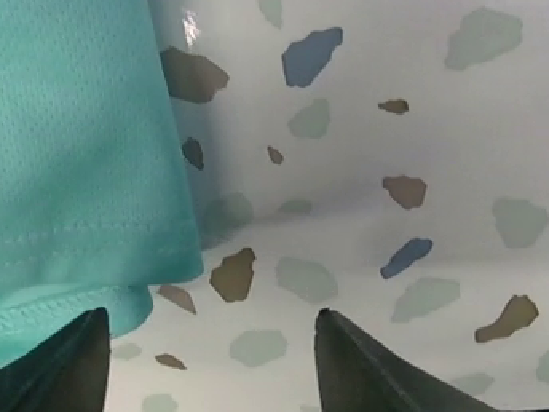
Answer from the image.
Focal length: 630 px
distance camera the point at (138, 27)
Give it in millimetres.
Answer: 128 millimetres
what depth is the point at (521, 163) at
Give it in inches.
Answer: 5.7 inches
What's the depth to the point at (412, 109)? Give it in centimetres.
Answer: 14.2 centimetres
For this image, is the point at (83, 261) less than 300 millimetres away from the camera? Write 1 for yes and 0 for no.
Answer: 1
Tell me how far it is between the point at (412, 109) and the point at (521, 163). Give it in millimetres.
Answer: 28 millimetres
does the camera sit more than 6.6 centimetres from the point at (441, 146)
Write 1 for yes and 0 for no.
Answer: 1
